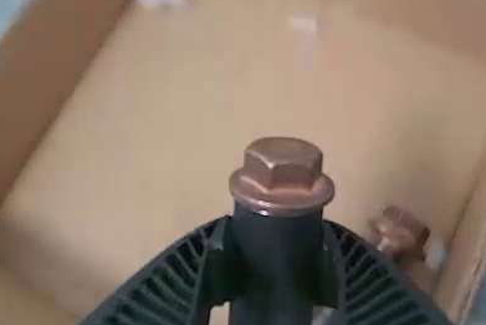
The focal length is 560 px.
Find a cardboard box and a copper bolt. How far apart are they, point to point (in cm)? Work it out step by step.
Cardboard box: pixel (92, 142), depth ≈ 21.0 cm
Copper bolt: pixel (281, 181), depth ≈ 10.6 cm
Offset across the image ≈ 7.5 cm
Depth offset = 21.0 - 10.6 = 10.4 cm
Total distance = sqrt(offset across the image^2 + depth offset^2) = sqrt(7.5^2 + 10.4^2) = 12.8 cm
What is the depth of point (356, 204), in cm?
19.1
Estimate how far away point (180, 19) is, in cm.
22.3
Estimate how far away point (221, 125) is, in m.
0.206
